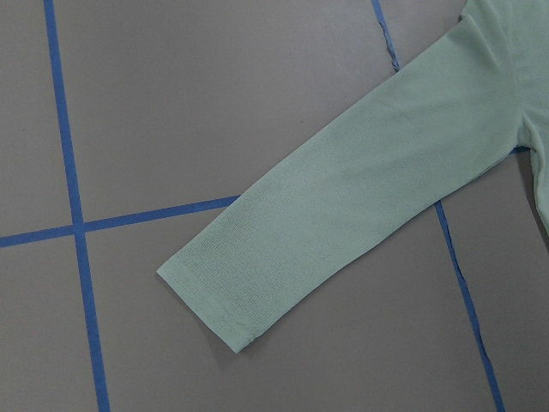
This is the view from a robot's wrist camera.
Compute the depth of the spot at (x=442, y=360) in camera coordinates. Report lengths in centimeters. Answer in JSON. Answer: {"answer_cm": 43.9}
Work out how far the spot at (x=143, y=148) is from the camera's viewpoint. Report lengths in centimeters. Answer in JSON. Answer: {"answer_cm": 42.9}
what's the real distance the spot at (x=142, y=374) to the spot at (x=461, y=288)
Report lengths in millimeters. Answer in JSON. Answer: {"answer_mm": 359}
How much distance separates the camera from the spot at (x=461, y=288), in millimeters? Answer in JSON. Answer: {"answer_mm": 463}
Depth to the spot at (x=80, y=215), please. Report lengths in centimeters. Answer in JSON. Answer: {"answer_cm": 40.2}
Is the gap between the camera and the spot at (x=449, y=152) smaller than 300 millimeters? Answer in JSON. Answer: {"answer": false}
